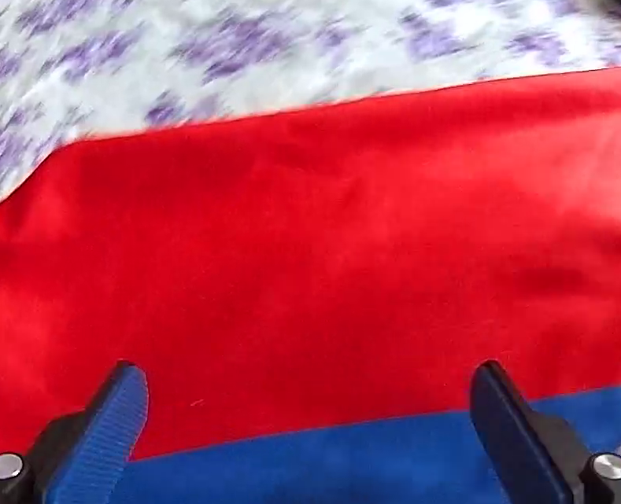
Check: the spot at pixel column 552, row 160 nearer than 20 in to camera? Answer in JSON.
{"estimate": true}
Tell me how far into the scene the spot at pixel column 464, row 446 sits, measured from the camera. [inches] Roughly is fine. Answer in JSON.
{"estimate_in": 5}
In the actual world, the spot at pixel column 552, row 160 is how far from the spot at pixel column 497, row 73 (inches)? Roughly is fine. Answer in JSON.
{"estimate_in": 3}
